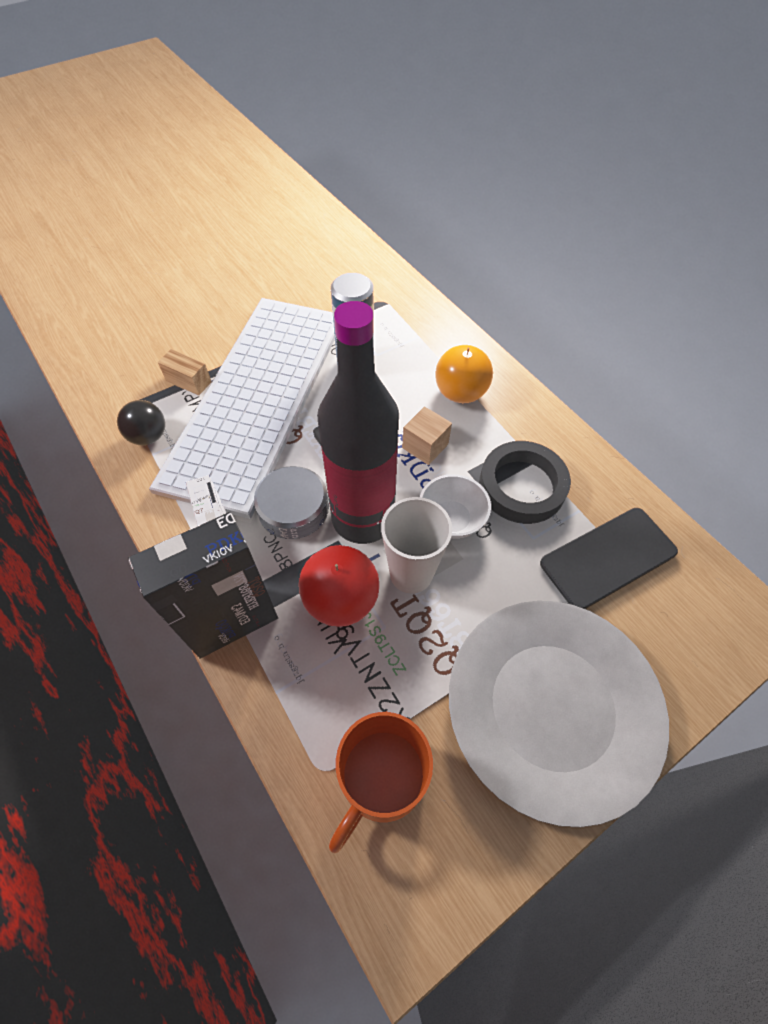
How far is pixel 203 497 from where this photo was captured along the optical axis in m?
0.603

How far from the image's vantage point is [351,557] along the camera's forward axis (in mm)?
581

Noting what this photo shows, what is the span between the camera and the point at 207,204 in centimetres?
101.6

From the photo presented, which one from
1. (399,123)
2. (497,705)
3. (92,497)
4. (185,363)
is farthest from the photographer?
(399,123)

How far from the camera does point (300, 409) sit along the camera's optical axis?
0.766 meters

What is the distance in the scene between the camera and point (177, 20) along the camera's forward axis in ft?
10.857

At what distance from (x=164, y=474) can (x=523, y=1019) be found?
27.76 inches

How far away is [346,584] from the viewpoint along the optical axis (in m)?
0.564

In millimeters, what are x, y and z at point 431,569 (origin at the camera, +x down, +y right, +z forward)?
(58, 48, 583)

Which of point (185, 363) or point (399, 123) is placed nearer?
point (185, 363)

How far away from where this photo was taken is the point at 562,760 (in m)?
0.550

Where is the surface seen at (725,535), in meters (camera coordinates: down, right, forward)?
(0.066, 0.959, 1.615)

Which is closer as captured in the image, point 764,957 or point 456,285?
point 764,957

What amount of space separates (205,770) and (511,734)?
3.201 feet

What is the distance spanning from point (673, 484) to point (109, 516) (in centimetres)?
164.0

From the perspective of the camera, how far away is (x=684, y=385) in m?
1.903

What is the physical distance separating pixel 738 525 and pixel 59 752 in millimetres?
1708
